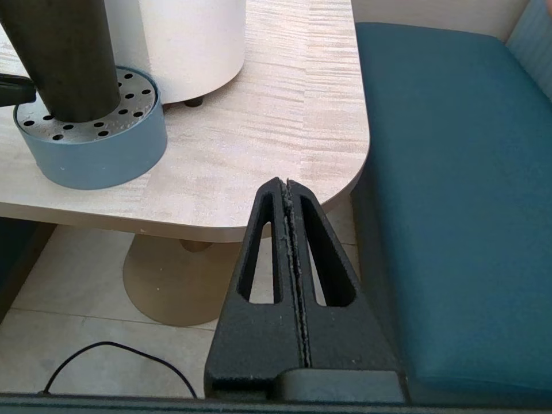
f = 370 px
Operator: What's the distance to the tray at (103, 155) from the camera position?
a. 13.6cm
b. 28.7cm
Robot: b.
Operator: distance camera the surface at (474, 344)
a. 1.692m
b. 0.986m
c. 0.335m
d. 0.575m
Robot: d.
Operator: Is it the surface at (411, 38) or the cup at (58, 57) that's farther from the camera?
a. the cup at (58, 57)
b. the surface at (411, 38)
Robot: b.
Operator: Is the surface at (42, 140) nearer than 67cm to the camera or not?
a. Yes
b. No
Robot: a.
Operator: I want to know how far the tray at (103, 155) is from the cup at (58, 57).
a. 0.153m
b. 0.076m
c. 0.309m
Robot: b.
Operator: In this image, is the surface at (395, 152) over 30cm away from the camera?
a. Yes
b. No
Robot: a.
